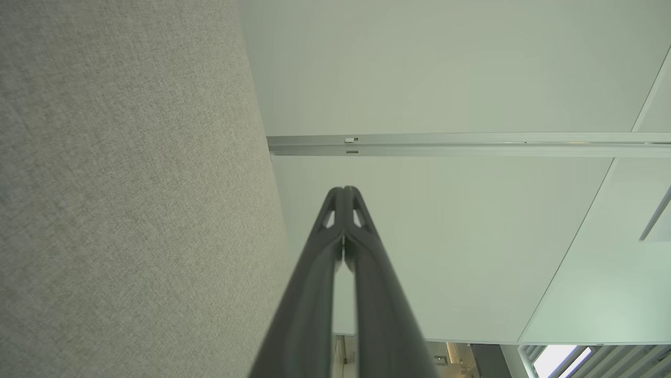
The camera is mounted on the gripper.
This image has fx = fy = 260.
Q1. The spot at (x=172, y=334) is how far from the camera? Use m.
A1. 0.195 m.

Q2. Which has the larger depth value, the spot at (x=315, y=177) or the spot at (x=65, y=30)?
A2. The spot at (x=315, y=177).

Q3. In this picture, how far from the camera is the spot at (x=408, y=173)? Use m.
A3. 0.709 m.

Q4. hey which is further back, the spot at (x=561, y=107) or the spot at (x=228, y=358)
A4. The spot at (x=561, y=107).

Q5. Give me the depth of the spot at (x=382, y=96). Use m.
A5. 0.597 m.

